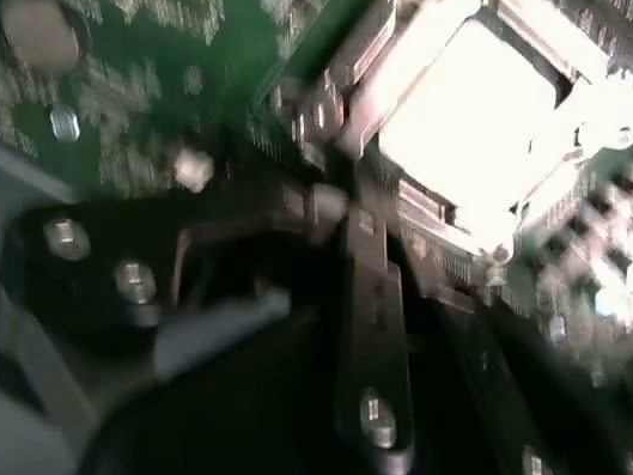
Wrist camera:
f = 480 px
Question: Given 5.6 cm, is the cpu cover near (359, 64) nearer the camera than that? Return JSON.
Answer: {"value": false}

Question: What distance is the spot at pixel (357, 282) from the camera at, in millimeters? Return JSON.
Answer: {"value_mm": 90}

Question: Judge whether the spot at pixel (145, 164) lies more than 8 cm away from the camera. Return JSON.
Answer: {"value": true}

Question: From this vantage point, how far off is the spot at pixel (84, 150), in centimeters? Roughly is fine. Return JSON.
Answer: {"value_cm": 15}

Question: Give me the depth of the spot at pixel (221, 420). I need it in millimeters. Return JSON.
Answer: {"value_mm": 63}

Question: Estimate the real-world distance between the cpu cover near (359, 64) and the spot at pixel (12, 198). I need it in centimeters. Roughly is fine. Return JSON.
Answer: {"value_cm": 12}

